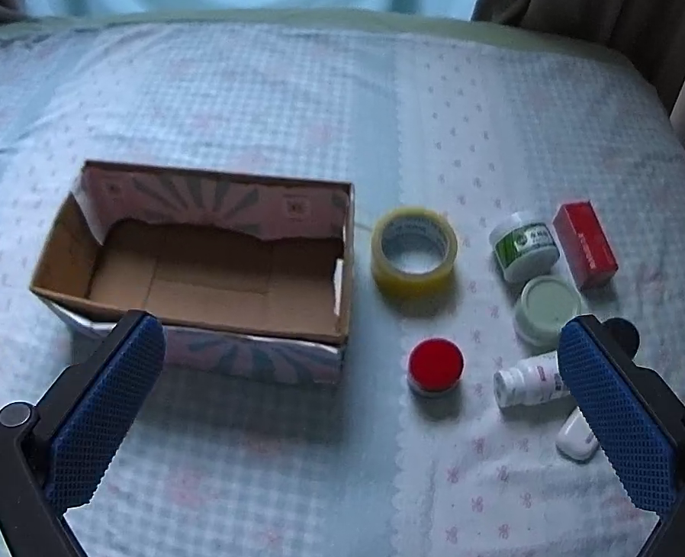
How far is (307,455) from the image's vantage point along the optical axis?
431 mm

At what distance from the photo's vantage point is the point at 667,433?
6.9 cm

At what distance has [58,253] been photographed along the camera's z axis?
0.439 m

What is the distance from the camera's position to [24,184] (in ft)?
1.905

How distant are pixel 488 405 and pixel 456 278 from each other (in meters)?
0.153

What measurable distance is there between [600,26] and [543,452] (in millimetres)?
853

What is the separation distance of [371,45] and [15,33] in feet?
2.739

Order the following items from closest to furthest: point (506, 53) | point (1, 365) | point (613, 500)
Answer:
point (613, 500) < point (1, 365) < point (506, 53)

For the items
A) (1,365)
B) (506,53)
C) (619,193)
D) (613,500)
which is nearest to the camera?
(613,500)

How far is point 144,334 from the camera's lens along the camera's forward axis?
10.8 centimetres

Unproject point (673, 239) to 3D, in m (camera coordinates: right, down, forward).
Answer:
(0.458, -0.032, 0.536)

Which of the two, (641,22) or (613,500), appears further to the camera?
(641,22)

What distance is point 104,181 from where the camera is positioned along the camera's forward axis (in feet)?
1.628

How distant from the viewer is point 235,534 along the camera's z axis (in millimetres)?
385

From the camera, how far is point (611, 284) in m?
0.512

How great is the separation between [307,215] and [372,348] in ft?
0.521

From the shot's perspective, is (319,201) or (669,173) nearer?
(319,201)

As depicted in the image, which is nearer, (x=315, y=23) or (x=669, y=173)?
(x=669, y=173)

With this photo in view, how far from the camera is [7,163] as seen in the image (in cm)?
60.0

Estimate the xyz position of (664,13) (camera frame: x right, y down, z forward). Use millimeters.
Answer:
(688, -523, 700)

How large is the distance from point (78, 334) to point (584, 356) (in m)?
0.523

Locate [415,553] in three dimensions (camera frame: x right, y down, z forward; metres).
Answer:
(0.062, 0.258, 0.377)

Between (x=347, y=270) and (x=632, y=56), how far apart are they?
34.83 inches
